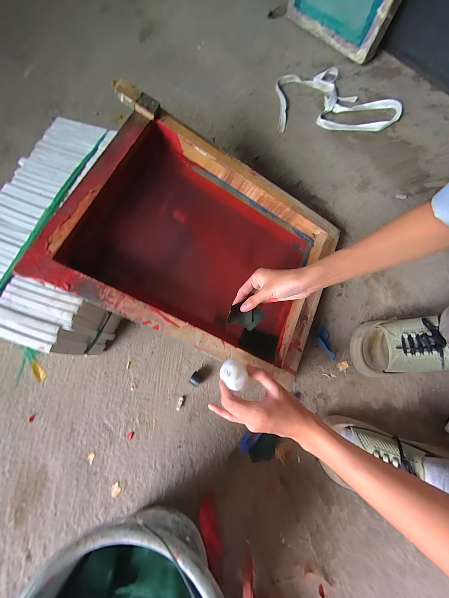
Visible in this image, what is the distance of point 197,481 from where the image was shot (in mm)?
385

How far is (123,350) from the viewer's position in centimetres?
45.7

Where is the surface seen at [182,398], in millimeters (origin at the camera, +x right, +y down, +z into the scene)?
(-80, 190, 423)

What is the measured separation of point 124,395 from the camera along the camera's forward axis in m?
0.430

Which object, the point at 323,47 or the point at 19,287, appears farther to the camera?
the point at 323,47

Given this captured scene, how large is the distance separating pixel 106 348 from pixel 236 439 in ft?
1.014

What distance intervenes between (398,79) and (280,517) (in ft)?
3.773

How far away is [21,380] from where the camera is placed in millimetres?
443

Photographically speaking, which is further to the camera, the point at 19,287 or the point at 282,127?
the point at 282,127

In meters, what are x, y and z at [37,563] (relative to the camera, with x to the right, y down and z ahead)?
(-0.298, 0.423, 0.354)

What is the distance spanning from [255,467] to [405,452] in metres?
0.234

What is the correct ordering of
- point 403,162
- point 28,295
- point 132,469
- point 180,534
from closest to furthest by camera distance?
point 180,534, point 28,295, point 132,469, point 403,162

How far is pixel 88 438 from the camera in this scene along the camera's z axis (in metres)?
0.409

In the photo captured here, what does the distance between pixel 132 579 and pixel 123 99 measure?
0.696 meters

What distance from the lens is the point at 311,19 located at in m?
0.795

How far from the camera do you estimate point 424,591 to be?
0.336m

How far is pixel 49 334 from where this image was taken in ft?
1.077

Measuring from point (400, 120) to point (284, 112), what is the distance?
0.317 metres

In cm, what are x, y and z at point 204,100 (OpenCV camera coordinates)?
(-6.2, -61.0, 68.8)

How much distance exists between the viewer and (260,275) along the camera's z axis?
13.73 inches

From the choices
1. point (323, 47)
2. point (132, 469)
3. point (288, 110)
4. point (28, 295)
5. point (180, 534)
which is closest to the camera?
point (180, 534)

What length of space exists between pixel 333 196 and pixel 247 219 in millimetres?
248

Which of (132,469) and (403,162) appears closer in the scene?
(132,469)
